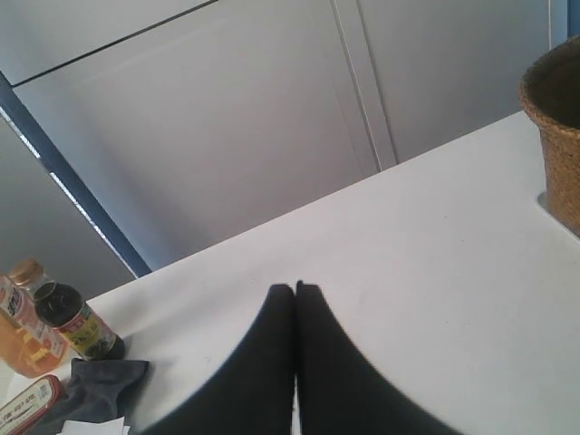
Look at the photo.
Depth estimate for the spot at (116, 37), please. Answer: 1106 mm
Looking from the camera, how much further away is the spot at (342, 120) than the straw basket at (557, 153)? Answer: 811 mm
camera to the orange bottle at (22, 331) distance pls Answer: 775 mm
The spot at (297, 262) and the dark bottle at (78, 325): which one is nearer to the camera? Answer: The dark bottle at (78, 325)
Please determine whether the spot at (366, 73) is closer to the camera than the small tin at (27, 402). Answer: Nope
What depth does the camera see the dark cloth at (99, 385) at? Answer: 715 mm
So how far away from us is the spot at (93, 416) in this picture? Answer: 675 mm
